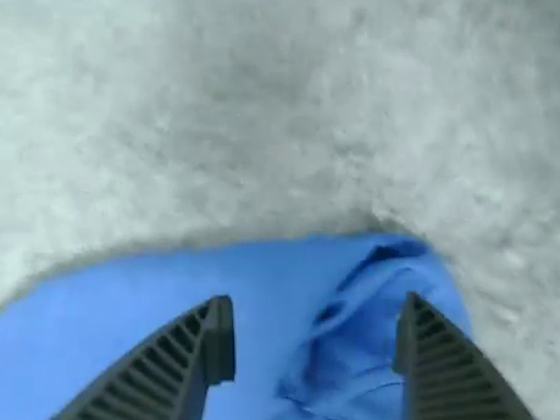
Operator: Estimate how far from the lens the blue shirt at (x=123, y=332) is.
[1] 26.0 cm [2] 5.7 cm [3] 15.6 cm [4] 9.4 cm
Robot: 1
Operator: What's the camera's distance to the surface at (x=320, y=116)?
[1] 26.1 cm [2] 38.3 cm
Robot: 1
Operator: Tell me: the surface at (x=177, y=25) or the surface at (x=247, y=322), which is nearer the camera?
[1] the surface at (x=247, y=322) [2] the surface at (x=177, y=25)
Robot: 1
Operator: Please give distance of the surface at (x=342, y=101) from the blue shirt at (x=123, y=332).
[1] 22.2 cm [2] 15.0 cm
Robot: 2
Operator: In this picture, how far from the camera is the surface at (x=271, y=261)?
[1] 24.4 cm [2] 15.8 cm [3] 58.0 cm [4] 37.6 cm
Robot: 1
